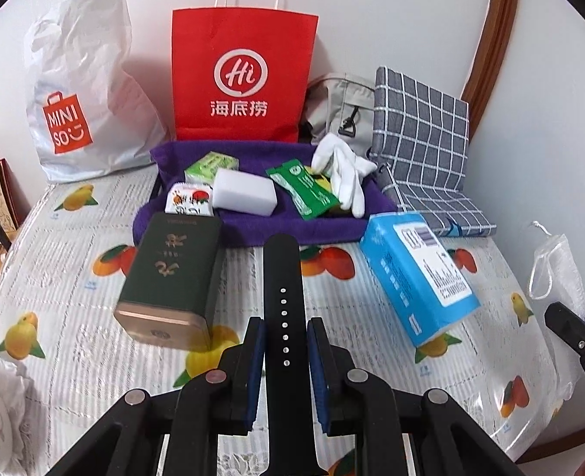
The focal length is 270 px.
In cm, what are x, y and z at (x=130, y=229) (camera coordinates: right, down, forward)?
(-21.3, -1.5, 30.6)

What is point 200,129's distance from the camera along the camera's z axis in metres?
0.43

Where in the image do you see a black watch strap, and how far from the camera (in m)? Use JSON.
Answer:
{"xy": [283, 286], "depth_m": 0.138}

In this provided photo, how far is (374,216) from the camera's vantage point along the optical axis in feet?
1.03

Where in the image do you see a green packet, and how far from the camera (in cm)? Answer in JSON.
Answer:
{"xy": [304, 191], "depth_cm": 35.8}

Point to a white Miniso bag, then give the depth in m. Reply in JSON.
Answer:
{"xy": [81, 100], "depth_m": 0.244}

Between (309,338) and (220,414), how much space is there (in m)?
0.06

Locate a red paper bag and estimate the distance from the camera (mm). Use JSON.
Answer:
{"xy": [242, 73], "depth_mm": 366}

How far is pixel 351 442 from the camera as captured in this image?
0.18 meters

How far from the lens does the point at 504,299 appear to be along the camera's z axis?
339 mm

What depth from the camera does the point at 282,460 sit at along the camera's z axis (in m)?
0.09

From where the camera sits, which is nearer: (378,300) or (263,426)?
(263,426)

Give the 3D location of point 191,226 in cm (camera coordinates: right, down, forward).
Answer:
(-9.8, -1.2, 24.5)

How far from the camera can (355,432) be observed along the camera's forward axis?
2.56 inches

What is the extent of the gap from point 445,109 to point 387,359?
0.50 metres

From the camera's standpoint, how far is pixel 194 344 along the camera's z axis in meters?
0.21

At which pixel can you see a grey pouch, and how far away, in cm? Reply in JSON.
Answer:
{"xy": [341, 104], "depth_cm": 45.5}

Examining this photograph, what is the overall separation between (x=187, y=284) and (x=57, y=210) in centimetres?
32.1

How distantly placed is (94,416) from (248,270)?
232 millimetres

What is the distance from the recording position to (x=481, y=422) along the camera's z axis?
7.70 inches

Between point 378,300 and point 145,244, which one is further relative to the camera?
point 378,300

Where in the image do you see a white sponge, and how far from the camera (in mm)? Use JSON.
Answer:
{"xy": [245, 193], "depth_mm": 327}

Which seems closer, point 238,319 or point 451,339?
point 238,319
